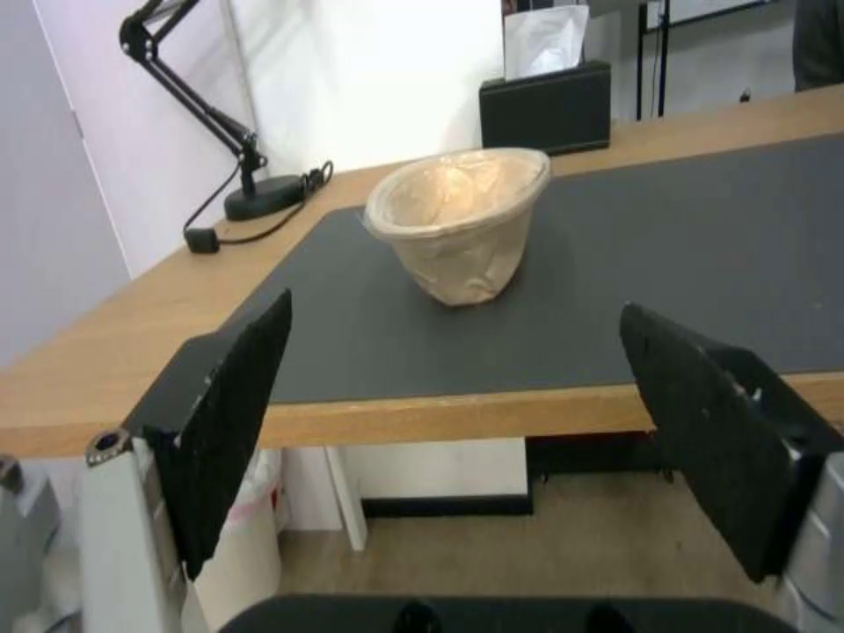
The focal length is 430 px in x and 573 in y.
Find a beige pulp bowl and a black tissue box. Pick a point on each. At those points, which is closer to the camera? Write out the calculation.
Beige pulp bowl: pixel (438, 200), depth ≈ 42.3 cm
Black tissue box: pixel (555, 112), depth ≈ 66.2 cm
Depths: 42.3 < 66.2
Answer: beige pulp bowl
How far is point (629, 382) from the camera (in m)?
0.254
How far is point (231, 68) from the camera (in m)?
0.845
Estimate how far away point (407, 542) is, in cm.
120.3
